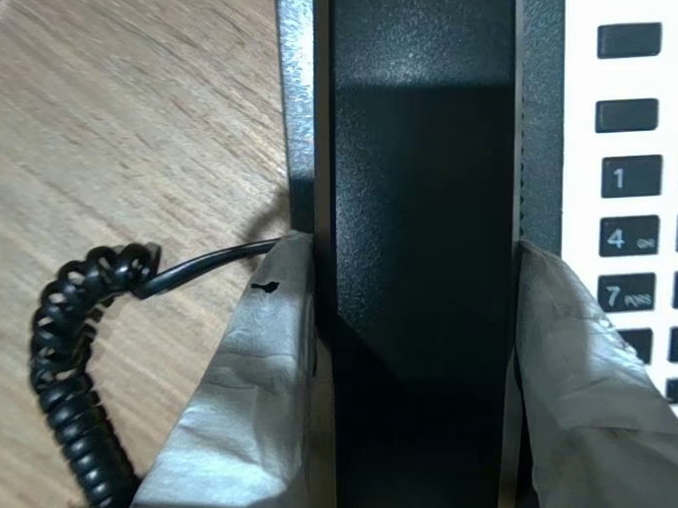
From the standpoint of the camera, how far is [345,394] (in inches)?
5.30

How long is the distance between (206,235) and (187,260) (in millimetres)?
11

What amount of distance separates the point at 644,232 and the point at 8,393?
208 mm

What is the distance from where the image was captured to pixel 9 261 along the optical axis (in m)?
0.22

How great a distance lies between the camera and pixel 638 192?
0.540ft

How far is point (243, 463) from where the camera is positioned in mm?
85

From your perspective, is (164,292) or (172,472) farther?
(164,292)

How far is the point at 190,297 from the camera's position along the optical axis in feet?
0.73

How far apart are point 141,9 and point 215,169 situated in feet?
0.19

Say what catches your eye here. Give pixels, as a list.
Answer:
- phone handset (420, 174)

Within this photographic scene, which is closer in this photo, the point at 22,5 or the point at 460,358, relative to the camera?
the point at 460,358

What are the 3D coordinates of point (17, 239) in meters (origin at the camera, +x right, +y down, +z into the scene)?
(-0.109, -0.005, 0.221)

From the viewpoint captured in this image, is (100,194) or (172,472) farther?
(100,194)

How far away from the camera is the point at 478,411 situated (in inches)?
5.27

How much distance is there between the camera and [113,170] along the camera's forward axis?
0.730 feet

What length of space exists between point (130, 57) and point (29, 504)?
158 mm

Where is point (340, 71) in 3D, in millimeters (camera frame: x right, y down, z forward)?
(1, -36, 129)

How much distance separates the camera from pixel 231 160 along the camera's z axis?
0.729 feet
